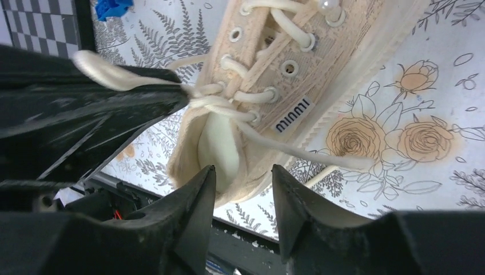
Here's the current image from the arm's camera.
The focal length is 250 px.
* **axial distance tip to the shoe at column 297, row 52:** 0.032 metres.
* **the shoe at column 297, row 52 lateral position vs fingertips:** Right: 0.027 metres.
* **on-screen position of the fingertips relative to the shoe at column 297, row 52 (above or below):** Below.
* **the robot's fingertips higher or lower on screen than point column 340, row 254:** Higher.
